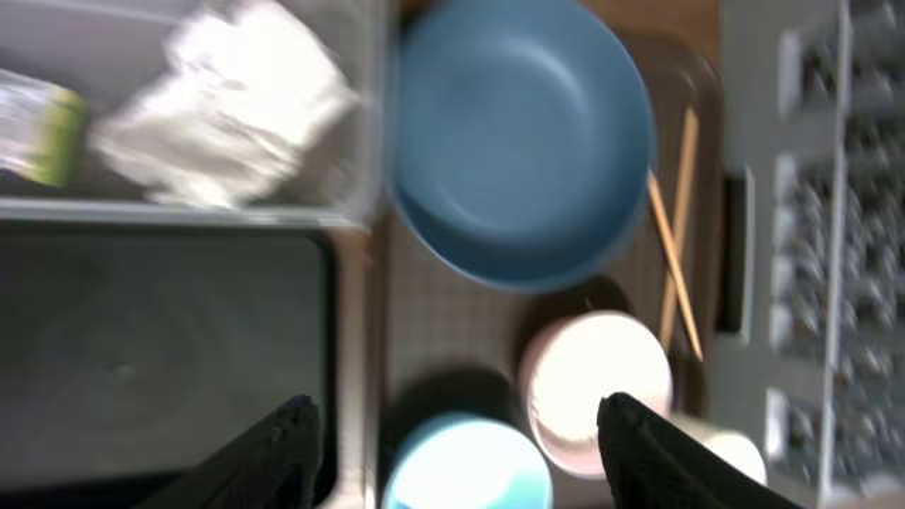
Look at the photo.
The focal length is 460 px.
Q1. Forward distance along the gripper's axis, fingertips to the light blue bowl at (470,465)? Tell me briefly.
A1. 17.8 cm.

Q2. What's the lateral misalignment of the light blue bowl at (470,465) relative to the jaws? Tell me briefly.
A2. Just about 1.1 cm to the right.

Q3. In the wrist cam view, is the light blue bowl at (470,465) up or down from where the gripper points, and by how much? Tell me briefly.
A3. Jog 23.3 cm down.

